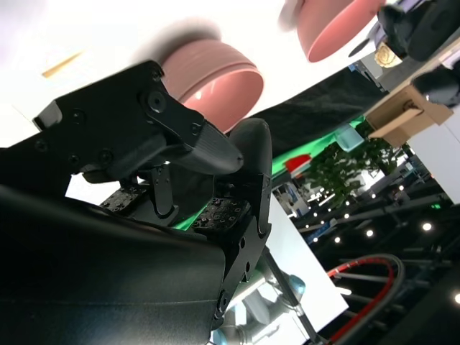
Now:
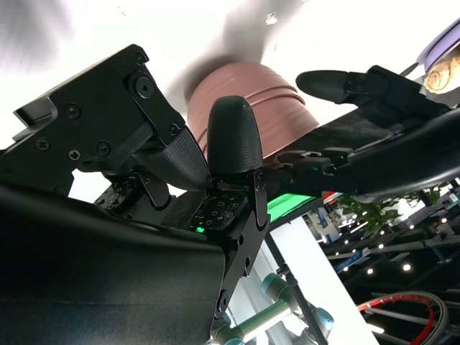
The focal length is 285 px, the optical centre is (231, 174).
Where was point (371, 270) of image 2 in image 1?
[338, 239]
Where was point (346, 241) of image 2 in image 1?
[315, 214]
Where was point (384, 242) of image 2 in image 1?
[349, 212]
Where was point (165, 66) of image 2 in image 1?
[131, 46]
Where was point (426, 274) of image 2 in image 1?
[386, 237]
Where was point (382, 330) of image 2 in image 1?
[349, 292]
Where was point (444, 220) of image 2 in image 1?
[401, 187]
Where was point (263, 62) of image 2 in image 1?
[223, 39]
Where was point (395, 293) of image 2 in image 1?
[360, 257]
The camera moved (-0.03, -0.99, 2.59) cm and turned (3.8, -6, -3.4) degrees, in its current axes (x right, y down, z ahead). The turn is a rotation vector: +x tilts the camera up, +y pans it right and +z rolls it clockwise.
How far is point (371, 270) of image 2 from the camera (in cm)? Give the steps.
In image 1: (338, 239)
Lens distortion: small
With the camera's turn undone = (338, 239) rotated by (-3.8, 6, 3.4) degrees = (371, 270)
Shift in x = 371 - 371 = 0 px, too small to triangulate
Depth by eye: about 537.5 cm
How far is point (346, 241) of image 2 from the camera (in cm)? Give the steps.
In image 1: (315, 214)
Lens distortion: small
With the camera's turn undone = (315, 214) rotated by (-3.8, 6, 3.4) degrees = (347, 241)
Shift in x = 347 - 346 = 1 px, too small to triangulate
Depth by eye: about 577.4 cm
